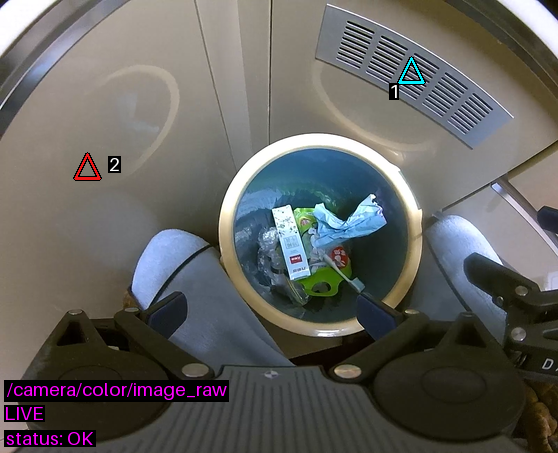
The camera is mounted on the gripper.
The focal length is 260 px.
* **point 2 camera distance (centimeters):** 17.2
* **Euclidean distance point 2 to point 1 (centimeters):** 32.9
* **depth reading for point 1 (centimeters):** 21.4
